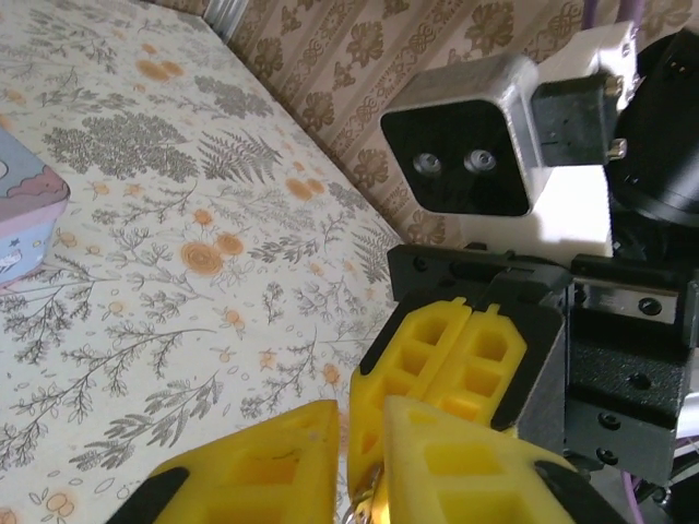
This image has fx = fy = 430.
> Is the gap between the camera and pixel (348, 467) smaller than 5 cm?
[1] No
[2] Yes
1
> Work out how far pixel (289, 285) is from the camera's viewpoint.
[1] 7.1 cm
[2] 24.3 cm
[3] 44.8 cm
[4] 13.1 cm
3
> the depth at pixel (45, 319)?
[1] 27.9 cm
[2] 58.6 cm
1
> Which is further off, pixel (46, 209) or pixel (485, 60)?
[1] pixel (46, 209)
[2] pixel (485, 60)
1
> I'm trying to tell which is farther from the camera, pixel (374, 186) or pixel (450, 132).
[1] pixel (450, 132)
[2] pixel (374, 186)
2
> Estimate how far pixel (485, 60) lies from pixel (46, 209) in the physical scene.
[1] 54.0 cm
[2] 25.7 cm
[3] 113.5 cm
2
